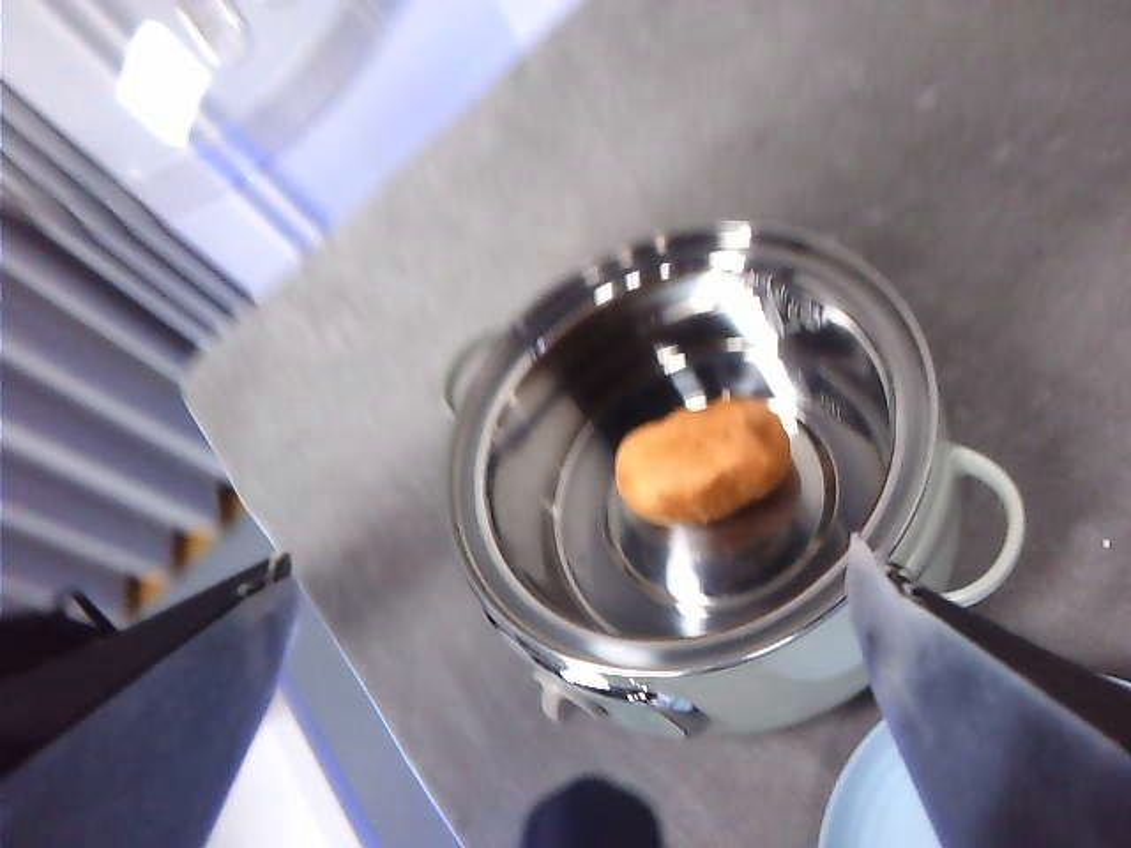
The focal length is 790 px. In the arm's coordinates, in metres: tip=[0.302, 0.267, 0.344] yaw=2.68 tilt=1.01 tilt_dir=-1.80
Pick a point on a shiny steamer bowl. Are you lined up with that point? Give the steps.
Shiny steamer bowl: pixel (645, 619)
Going straight down, the gripper lands at: (808, 834)
Error right in the image ≈ -0.067 m
Error up in the image ≈ 0.103 m
Image right, in the arm's axes = (cos(yaw), sin(yaw)) = (cos(2.68), sin(2.68)) = (-0.895, 0.445)
Image up, in the arm's axes = (-sin(yaw), cos(yaw)) = (-0.445, -0.895)
Move = error right × image right + error up × image up = -0.067 × (-0.895, 0.445) + 0.103 × (-0.445, -0.895) = (0.014, -0.122) m
Goal = tip + move = (0.302, 0.267) + (0.014, -0.122) = (0.316, 0.145) m
Distance to move = √(0.014² + (-0.122)²) = 0.123 m
Lined up (within 0.02 m)? 0.123 ≥ 0.02, so no
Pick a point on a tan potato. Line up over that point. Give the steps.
Tan potato: pixel (693, 467)
Going straight down, the gripper lands at: (808, 834)
Error right in the image ≈ -0.020 m
Error up in the image ≈ 0.150 m
Image right, in the arm's axes = (cos(yaw), sin(yaw)) = (cos(2.68), sin(2.68)) = (-0.895, 0.445)
Image up, in the arm's axes = (-sin(yaw), cos(yaw)) = (-0.445, -0.895)
Move = error right × image right + error up × image up = -0.020 × (-0.895, 0.445) + 0.150 × (-0.445, -0.895) = (-0.049, -0.143) m
Goal = tip + move = (0.302, 0.267) + (-0.049, -0.143) = (0.253, 0.124) m
Distance to move = √((-0.049)² + (-0.143)²) = 0.151 m
Lined up before moving (within 0.02 m)? 0.151 ≥ 0.02, so no
